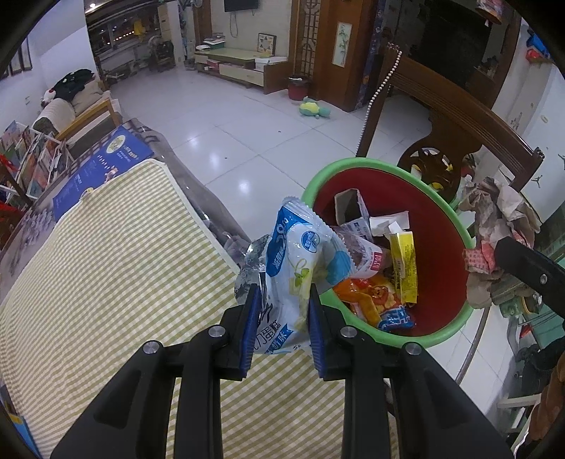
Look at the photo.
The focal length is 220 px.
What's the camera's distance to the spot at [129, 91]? 2470 mm.
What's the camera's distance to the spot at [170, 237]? 254 mm.
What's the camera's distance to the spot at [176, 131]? 1635 mm.
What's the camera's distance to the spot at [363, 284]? 282 mm.
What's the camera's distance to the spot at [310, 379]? 180 mm.
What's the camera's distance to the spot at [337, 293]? 284 mm.
